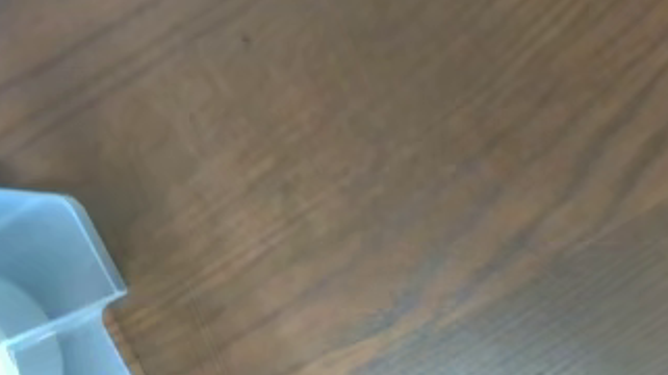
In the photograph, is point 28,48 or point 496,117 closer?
point 496,117

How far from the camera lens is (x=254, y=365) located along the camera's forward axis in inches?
14.25

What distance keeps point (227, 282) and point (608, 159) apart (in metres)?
0.203

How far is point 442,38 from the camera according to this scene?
0.326 m

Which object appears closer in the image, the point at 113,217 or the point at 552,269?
the point at 552,269

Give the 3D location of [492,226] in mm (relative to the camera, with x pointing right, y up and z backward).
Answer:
(77, -19, -321)

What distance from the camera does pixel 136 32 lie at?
377 millimetres

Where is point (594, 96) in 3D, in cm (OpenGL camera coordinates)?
(12.2, 4.3, -30.4)

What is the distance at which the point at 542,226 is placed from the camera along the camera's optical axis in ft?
1.028

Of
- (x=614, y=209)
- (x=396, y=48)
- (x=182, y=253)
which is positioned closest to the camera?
(x=614, y=209)

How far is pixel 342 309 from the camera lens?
13.63 inches

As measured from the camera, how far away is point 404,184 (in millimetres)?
334

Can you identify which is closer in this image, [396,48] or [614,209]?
[614,209]

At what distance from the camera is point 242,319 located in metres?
0.363

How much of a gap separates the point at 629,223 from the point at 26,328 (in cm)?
31.4

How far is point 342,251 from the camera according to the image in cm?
34.5

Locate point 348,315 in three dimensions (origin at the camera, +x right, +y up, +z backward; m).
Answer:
(0.009, -0.065, -0.345)

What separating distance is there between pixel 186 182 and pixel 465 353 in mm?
169

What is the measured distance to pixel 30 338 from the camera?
1.224ft

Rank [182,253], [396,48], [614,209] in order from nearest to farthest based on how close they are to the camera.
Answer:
[614,209], [396,48], [182,253]

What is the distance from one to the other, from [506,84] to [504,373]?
14.1cm

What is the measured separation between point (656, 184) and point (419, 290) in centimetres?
12.5

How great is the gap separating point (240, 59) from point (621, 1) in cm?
19.0
